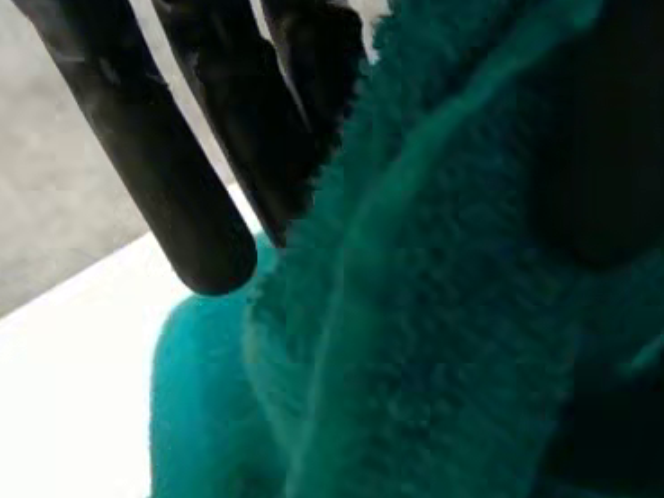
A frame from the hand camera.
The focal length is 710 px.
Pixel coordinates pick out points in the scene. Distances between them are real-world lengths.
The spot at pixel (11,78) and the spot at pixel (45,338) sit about 28 centimeters from each other.
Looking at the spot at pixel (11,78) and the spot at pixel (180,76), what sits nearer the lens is the spot at pixel (11,78).
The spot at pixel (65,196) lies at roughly 66 centimeters from the camera.
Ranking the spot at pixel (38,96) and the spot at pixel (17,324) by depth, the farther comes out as the spot at pixel (38,96).
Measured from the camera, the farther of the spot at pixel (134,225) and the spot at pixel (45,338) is the spot at pixel (134,225).
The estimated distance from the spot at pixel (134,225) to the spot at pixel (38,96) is 14 centimeters.
